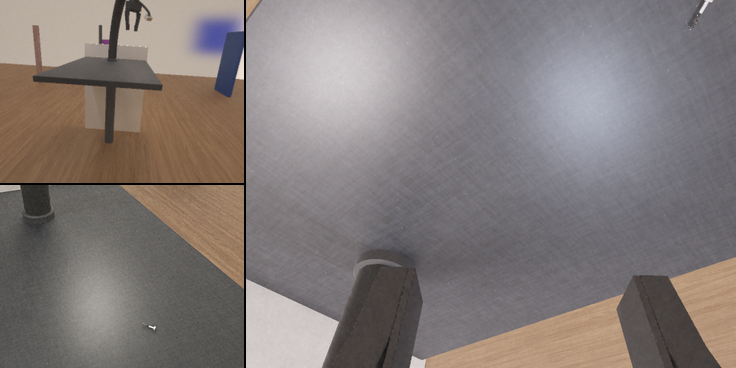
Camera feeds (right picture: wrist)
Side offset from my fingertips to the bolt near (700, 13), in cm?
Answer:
right by 15.4 cm
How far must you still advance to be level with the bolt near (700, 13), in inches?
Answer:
9.3 in
